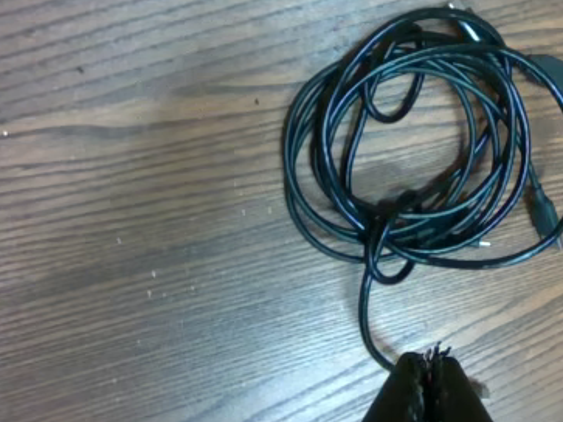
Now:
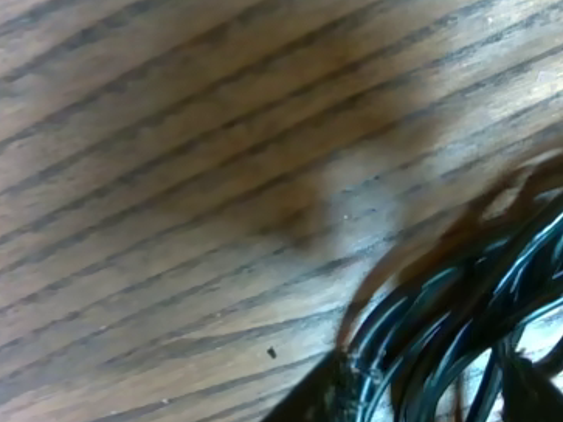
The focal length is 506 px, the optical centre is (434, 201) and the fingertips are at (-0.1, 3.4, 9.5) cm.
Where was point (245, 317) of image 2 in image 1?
[247, 78]
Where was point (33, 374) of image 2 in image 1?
[141, 88]
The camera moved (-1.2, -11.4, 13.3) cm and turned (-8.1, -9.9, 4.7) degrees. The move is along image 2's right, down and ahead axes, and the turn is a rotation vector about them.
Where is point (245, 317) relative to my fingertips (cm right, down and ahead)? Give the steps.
In image 1: (247, 78)
Lens distortion: small
Without the rotation = (247, 78) rotated by (8.1, 9.9, -4.7) degrees = (324, 20)
Shift in y = 20 − 317 = -297 px
Pixels from centre = 20 − 201 = -181 px
Depth = (focal length × move down − pixels from centre × move ahead) / shift = (506 × (-11.4) − (-181) × 13.3) / (-297) = (-5768.4 − (-2407.3)) / (-297) = -3361.1 / (-297) = 11.3 cm
Right of the camera = (x − centre x) × depth / focal length = (245 − 434) × 11.3 / 506 = -4.2 cm
Down from the camera = (y − centre y) × depth / focal length = (317 − 201) × 11.3 / 506 = 2.6 cm
From the fingertips = (right, down, depth) − fingertips = (-4.2, 2.6, 11.3) − (-0.1, 3.4, 9.5) = (-4.1, -0.8, 1.8) cm
Between the fingers? no
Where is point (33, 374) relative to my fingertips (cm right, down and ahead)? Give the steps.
In image 1: (141, 88)
Lens distortion: small
Without the rotation = (141, 88) rotated by (8.1, 9.9, -4.7) degrees = (229, 43)
Shift in y = 43 − 374 = -331 px
Pixels from centre = 43 − 201 = -158 px
Depth = (focal length × move down − pixels from centre × move ahead) / shift = (506 × (-11.4) − (-158) × 13.3) / (-331) = (-5768.4 − (-2101.4)) / (-331) = -3667 / (-331) = 11.1 cm
Right of the camera = (x − centre x) × depth / focal length = (33 − 434) × 11.1 / 506 = -8.8 cm
Down from the camera = (y − centre y) × depth / focal length = (374 − 201) × 11.1 / 506 = 3.8 cm
From the fingertips = (right, down, depth) − fingertips = (-8.8, 3.8, 11.1) − (-0.1, 3.4, 9.5) = (-8.7, 0.4, 1.6) cm
Between the fingers? no
